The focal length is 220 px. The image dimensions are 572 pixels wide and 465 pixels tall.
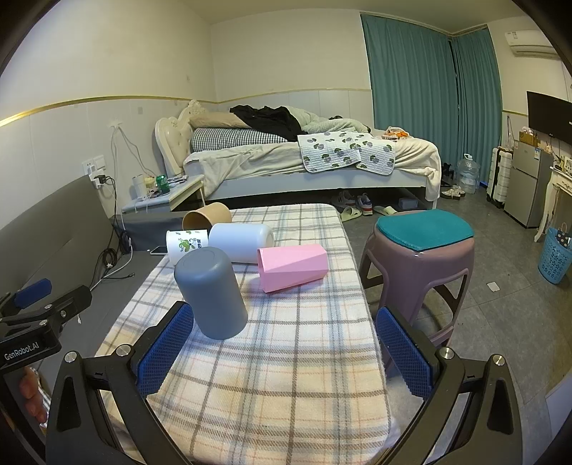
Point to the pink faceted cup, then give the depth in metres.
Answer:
(293, 267), 0.298 metres

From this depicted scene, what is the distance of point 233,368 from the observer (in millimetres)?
214

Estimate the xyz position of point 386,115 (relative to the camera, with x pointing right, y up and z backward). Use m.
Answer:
(1.401, 1.735, -2.472)

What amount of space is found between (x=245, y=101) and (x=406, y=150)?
217.4 cm

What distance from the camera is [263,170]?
1.476 metres

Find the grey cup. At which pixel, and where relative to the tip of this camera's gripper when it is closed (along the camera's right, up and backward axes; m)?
(211, 293), offset (-0.080, -0.020, -0.092)

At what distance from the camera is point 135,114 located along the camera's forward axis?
1076 mm

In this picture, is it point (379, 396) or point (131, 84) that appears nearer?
point (379, 396)

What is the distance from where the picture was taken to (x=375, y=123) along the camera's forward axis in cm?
254.5

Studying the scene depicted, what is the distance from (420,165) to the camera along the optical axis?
134.4 centimetres

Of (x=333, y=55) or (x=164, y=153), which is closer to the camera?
(x=164, y=153)

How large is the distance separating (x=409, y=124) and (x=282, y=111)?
210.5 cm

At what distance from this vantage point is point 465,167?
6.057 ft

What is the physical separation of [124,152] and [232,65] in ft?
7.111

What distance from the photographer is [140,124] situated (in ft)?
3.747

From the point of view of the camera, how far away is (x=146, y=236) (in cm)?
87.7

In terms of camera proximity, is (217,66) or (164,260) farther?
(217,66)

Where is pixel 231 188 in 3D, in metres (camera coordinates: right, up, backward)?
(-0.395, 0.377, -1.535)

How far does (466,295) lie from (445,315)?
20.6 centimetres
